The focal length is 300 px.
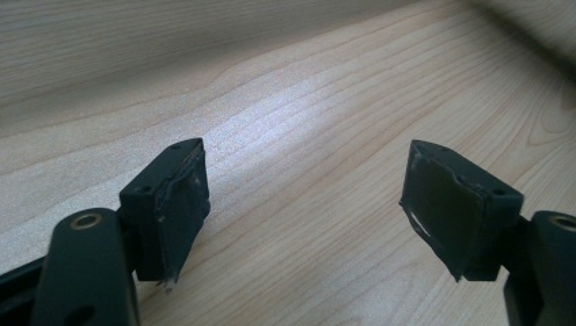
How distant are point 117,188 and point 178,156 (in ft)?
0.140

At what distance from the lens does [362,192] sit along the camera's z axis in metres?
0.145

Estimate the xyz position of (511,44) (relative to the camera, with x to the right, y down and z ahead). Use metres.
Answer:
(0.191, -0.102, 0.249)

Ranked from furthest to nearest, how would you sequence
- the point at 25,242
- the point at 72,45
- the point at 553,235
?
the point at 72,45 > the point at 25,242 > the point at 553,235

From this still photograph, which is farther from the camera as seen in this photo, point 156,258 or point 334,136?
point 334,136

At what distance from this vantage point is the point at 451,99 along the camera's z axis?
0.195m

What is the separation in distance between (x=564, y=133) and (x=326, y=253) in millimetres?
229

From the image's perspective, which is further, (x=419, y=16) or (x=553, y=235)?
(x=419, y=16)

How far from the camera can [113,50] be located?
0.128m

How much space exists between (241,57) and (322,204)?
0.084 m

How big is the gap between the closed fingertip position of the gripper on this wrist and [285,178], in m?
0.023

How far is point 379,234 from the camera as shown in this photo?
0.459ft

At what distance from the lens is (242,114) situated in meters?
0.138

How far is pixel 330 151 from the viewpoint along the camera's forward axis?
0.148 metres

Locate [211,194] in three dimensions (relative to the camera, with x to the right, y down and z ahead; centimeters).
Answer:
(-3.1, 1.3, 12.0)

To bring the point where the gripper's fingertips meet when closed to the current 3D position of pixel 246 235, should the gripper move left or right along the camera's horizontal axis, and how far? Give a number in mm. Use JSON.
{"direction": "left", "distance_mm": 26}

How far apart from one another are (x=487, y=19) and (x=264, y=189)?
25.7 centimetres

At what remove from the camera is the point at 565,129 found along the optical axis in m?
0.229

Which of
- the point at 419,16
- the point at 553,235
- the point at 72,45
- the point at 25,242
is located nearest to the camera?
the point at 553,235

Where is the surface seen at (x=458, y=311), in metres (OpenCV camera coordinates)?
(0.081, 0.071, 0.139)

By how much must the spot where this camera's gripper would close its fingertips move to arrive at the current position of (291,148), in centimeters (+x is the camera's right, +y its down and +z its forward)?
(-0.8, -1.4, 2.7)

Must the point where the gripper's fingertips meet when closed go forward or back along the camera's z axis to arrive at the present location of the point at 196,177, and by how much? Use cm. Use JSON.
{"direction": "back", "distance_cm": 2.4}

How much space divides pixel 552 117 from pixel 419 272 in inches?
7.52

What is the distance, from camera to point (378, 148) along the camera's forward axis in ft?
0.520

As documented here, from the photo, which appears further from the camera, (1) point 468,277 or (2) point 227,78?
(2) point 227,78

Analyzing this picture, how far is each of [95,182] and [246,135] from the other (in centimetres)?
6.2

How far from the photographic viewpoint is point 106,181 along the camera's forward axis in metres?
0.109
